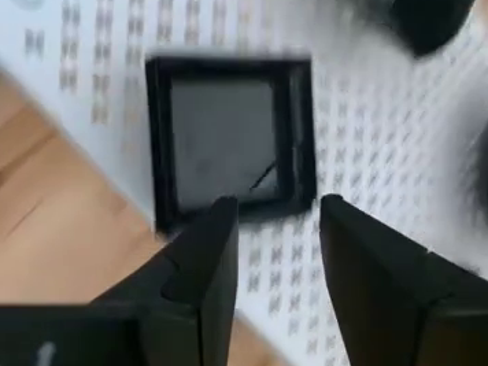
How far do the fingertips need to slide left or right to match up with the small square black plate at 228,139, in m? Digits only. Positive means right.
-0.015

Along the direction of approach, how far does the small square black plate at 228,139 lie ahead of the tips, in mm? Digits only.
54

